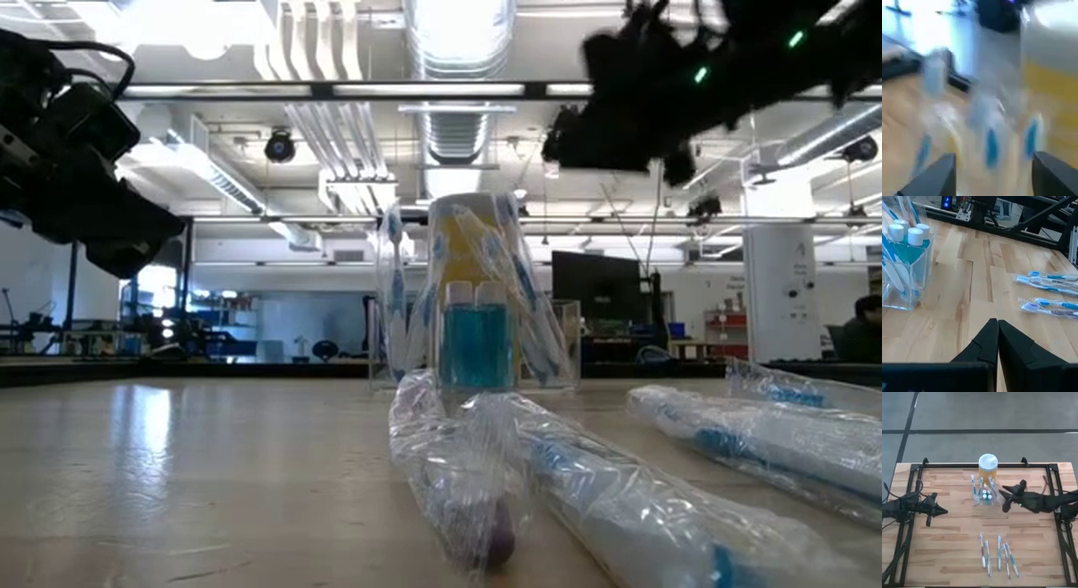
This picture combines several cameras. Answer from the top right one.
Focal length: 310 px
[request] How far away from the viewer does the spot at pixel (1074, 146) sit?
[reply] 22.6 centimetres
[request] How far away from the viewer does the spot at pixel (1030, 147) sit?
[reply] 19.9 centimetres
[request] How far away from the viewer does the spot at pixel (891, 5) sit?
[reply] 438.5 centimetres
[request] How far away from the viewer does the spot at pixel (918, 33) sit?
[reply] 343.5 centimetres
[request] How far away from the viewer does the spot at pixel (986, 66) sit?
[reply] 267.3 centimetres
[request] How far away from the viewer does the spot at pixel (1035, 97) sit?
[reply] 23.0 centimetres
